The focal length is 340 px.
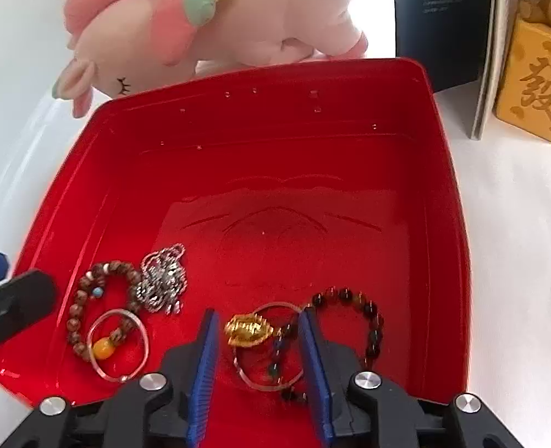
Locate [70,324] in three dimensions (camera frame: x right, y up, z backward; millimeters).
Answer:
(-151, -74, -208)

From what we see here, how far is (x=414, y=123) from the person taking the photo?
205 mm

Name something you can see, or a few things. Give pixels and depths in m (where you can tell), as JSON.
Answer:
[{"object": "silver chain", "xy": [163, 277]}, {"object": "brown bead bracelet", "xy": [96, 291]}, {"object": "red tray", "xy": [451, 208], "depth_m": 0.131}, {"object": "pink unicorn plush", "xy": [215, 5], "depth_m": 0.222}, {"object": "dark bead bracelet", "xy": [355, 313]}, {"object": "gold pendant", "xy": [251, 329], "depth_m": 0.177}]

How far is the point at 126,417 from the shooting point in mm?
60

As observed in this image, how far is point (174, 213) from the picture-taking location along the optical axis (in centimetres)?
24.8

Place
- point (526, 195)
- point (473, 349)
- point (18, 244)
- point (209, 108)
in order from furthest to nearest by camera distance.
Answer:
point (18, 244) → point (209, 108) → point (526, 195) → point (473, 349)

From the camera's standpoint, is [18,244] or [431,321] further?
[18,244]

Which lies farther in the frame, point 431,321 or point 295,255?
point 295,255

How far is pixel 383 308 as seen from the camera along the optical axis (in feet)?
0.575

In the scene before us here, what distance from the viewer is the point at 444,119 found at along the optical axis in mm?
232

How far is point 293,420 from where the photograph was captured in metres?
0.154

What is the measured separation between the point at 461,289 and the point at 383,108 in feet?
0.478

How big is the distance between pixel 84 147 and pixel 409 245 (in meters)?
0.245

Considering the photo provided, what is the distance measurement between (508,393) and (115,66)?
14.37 inches

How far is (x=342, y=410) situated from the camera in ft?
0.232

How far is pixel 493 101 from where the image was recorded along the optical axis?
0.735 feet

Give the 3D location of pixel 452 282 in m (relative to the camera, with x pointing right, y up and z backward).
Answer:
(0.074, -0.024, -0.125)

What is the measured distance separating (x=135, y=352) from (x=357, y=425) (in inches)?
6.77
